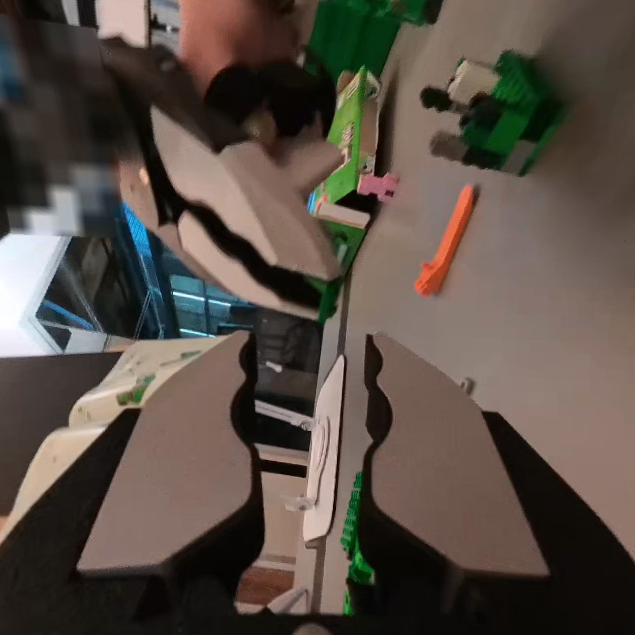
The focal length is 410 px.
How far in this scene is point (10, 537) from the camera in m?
0.061

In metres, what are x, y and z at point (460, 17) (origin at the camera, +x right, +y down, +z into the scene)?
(0.119, -0.246, 0.380)

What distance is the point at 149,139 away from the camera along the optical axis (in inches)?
6.86

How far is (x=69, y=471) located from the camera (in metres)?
0.073

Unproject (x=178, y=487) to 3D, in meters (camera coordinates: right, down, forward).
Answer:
(-0.025, 0.031, 0.071)

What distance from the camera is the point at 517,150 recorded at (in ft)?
0.677

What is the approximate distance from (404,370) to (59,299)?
4.832 metres

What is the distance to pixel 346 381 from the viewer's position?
50.0 cm

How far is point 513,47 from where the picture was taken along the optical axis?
26.3cm

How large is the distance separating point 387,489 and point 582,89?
19.7 centimetres

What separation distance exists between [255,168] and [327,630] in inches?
5.23

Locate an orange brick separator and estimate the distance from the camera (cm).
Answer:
(449, 242), 27.2 cm

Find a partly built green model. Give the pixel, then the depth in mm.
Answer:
(502, 116), 196 mm

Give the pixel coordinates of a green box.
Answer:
(347,140)

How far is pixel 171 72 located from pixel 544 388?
0.178 metres

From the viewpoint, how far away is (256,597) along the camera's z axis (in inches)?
82.57

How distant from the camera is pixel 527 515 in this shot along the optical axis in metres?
0.067
